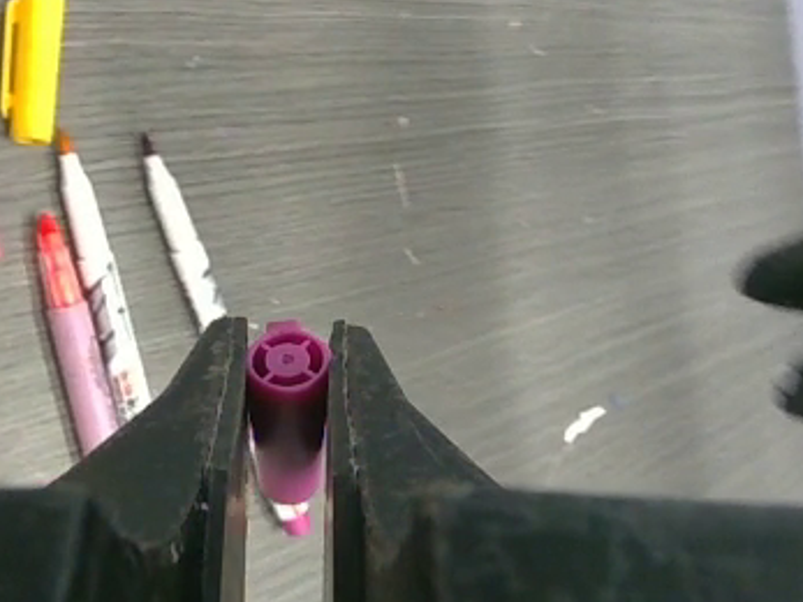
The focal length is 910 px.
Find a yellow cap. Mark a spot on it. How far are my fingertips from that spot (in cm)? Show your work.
Where the fingertips would meet: at (278, 345), depth ≈ 14.9 cm
Yellow cap: at (38, 12), depth ≈ 24.2 cm
Ahead = object depth - fingertip depth = 24.2 - 14.9 = 9.3 cm
Right of the fingertips ≈ -6.6 cm
Down from the fingertips ≈ -7.8 cm
Distance = sqrt(ahead^2 + right^2 + down^2) = sqrt(9.3^2 + (-6.6)^2 + (-7.8)^2) = 13.8 cm
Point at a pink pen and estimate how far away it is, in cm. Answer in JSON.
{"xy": [72, 332], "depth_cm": 24.5}
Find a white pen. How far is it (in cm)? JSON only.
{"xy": [89, 232], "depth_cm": 25.1}
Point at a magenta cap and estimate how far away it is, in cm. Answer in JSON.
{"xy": [288, 364], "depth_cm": 12.5}
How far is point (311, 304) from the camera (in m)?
0.310
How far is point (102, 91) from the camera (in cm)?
26.5
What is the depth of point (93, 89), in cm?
26.3
